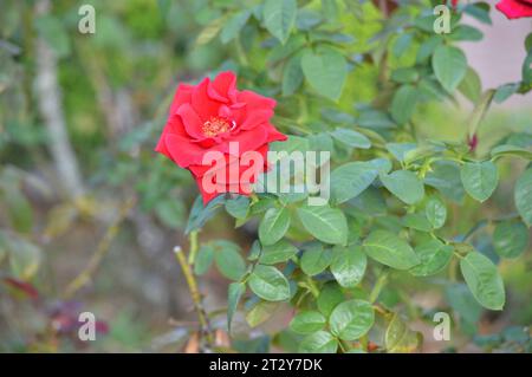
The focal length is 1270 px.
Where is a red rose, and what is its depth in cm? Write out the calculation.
Position in the image: (219, 135)
Opposite edges: (202, 80), (239, 193)
Size in pixels = sqrt((239 - 202)^2 + (193 - 80)^2) = 119 px
Real size ≈ 8.3 cm
Distance = focal length * real size / size in pixels = 1270 * 8.3 / 119 = 88.6 cm
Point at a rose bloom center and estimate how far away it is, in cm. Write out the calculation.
Position in the image: (216, 127)
Opposite edges: (201, 129), (233, 123)
Size in pixels = sqrt((233 - 201)^2 + (129 - 123)^2) = 33 px
Real size ≈ 2.3 cm
Distance = focal length * real size / size in pixels = 1270 * 2.3 / 33 = 88.5 cm
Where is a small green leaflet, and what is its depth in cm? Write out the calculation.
Position in the image: (324, 223)
Opposite edges: (298, 208), (346, 236)
Size in pixels = sqrt((346 - 298)^2 + (236 - 208)^2) = 56 px
Real size ≈ 3.9 cm
Distance = focal length * real size / size in pixels = 1270 * 3.9 / 56 = 88.4 cm
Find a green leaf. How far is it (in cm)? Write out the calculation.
Position in the image: (484, 280)
Opposite edges: (468, 253), (500, 309)
Size in pixels = sqrt((500 - 468)^2 + (309 - 253)^2) = 64 px
Real size ≈ 4.6 cm
Distance = focal length * real size / size in pixels = 1270 * 4.6 / 64 = 91.3 cm
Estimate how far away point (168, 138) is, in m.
0.886
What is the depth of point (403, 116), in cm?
109.2
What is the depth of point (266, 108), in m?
0.909
